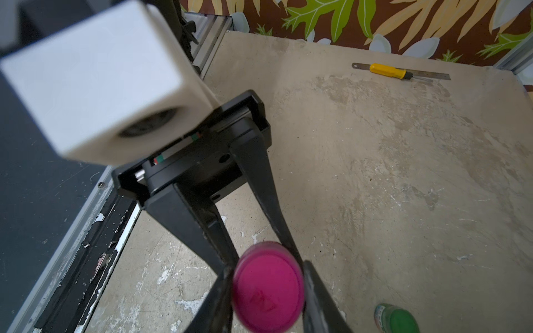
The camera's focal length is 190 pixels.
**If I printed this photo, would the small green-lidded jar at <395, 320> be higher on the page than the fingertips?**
No

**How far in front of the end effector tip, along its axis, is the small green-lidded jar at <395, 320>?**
6 centimetres

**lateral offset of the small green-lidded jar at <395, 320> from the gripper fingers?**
Right: 15 centimetres

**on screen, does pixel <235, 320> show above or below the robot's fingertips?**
Below

